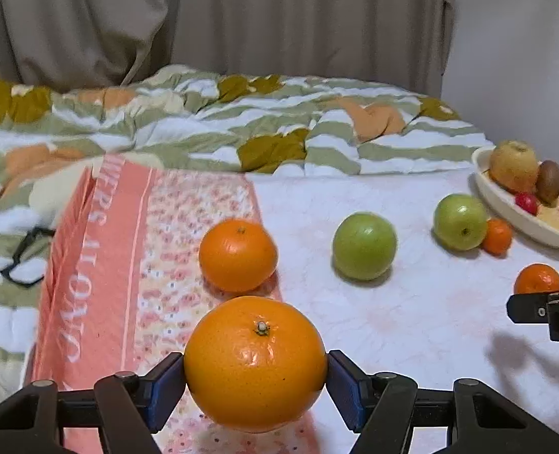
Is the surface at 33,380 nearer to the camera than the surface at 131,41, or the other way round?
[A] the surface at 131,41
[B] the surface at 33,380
B
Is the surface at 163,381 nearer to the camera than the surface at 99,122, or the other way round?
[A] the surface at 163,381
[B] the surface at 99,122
A
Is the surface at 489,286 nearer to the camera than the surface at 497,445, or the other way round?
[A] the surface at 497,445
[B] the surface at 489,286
A
